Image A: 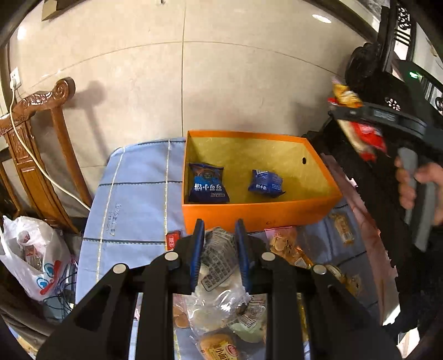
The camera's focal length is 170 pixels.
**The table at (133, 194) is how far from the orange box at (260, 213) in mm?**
317 millimeters

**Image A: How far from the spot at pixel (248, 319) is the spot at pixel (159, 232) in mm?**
256 millimeters

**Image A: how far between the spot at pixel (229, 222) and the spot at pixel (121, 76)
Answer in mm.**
466 millimeters

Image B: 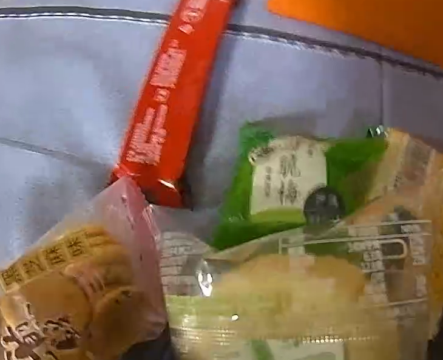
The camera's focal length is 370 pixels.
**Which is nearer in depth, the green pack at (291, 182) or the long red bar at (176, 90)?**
the green pack

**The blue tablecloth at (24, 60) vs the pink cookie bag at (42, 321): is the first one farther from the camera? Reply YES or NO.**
YES

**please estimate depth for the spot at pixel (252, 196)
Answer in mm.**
133 millimeters

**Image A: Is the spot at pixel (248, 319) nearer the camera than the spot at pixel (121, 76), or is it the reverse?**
the spot at pixel (248, 319)

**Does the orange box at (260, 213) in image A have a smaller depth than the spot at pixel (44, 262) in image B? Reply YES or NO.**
NO

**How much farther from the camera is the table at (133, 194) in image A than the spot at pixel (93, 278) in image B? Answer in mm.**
282 millimeters

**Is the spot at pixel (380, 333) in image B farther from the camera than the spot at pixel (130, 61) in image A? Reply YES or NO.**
NO

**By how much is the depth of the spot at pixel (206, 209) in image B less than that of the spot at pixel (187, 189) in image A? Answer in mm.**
183 millimeters

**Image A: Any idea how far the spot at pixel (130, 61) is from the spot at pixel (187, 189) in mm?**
373 millimeters

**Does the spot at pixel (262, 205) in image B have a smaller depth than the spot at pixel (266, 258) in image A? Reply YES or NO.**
NO

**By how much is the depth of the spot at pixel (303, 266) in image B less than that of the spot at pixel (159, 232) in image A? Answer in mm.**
257 millimeters

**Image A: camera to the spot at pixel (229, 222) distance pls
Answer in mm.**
315 millimeters

